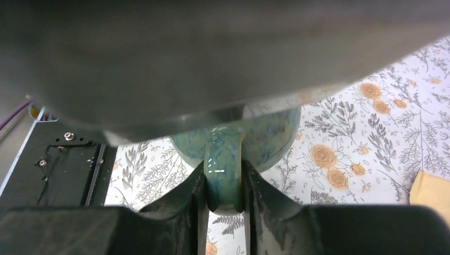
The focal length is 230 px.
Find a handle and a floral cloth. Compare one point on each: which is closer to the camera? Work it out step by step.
Handle: pixel (224, 142), depth ≈ 12.7 cm
Floral cloth: pixel (372, 137), depth ≈ 38.3 cm
Comparison: 12.7 < 38.3
Closer to the camera: handle
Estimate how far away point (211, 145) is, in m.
0.128
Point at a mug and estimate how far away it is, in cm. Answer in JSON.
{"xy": [255, 140], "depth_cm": 14.7}
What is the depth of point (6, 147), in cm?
37.9
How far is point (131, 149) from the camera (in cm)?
37.7
